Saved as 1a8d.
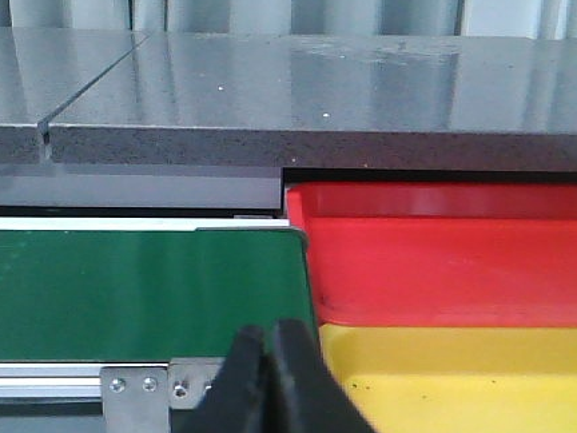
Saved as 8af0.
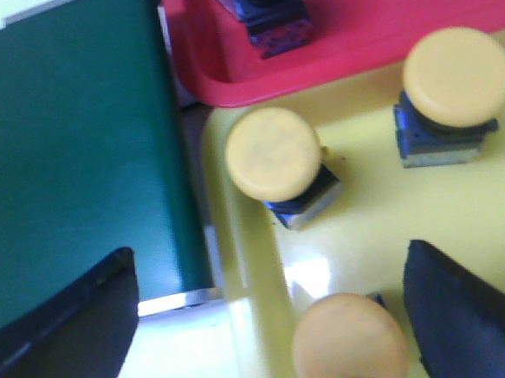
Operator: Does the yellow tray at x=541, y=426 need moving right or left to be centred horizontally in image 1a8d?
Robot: Left.
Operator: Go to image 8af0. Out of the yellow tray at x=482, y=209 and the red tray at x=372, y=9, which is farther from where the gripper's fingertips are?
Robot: The red tray.
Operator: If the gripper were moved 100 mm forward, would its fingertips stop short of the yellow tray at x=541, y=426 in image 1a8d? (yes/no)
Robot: Yes.
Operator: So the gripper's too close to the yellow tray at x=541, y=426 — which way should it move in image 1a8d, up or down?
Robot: Up.
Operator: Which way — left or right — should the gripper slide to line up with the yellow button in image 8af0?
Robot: Right.
